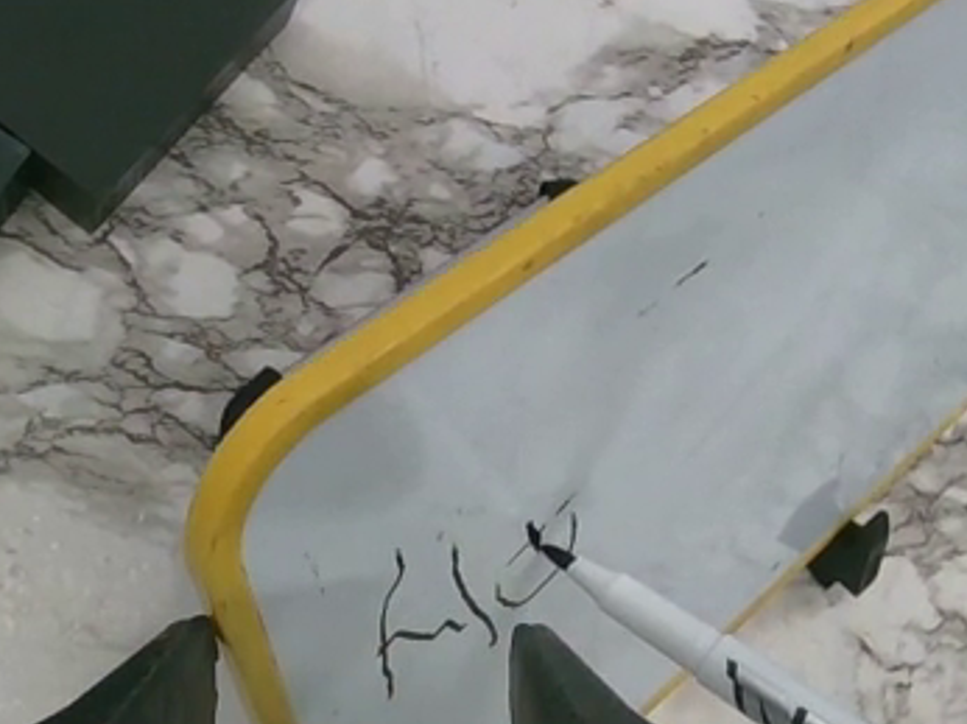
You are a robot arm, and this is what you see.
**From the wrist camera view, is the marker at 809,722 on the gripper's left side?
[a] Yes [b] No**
b

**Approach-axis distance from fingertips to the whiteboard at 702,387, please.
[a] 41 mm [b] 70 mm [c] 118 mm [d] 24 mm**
b

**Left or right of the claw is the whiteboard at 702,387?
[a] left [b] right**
b

